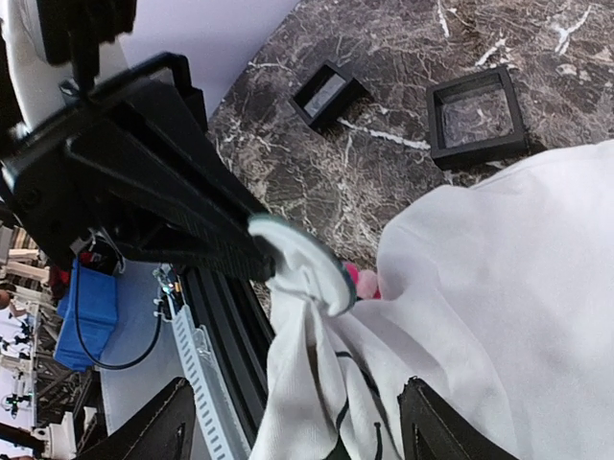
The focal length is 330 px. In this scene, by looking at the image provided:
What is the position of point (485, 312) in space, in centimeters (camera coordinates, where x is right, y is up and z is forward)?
(9.7, -4.2, 14.8)

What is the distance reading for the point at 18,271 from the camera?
93.1 centimetres

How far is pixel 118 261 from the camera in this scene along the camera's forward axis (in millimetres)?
701

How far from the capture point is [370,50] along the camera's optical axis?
12.71 inches

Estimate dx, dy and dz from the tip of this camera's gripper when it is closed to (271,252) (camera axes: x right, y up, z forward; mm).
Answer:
(-9, 45, 6)

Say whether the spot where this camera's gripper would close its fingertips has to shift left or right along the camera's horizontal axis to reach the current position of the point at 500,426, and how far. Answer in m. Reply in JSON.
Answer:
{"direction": "right", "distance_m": 0.101}

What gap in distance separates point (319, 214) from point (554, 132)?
0.208 metres

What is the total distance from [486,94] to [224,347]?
35.2 cm

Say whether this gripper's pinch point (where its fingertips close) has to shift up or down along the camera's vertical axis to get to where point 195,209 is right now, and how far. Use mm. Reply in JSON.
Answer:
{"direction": "up", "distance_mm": 58}

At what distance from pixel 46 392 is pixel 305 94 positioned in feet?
11.735

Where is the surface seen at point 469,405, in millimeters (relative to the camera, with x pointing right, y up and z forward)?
(86, -88, 133)

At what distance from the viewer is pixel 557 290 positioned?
13.3 cm

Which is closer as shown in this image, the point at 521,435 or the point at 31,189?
the point at 31,189

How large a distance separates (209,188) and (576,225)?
183 mm

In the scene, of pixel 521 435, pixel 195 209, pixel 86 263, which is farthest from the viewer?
pixel 86 263

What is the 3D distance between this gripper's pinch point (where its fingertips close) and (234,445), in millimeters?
254

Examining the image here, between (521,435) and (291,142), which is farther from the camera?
(291,142)

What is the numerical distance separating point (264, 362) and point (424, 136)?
24.4 cm

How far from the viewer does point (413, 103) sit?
261 mm

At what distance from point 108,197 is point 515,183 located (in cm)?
21.2

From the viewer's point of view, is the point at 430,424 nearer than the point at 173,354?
Yes

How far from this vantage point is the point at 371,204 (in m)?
0.262

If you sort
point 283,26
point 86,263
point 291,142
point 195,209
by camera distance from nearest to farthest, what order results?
point 195,209, point 291,142, point 283,26, point 86,263

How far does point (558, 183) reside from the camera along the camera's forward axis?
14.9cm

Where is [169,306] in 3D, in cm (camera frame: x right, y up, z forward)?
(-19.1, -11.2, 45.3)

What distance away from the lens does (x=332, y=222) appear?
28.6 cm

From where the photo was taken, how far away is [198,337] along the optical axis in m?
0.371
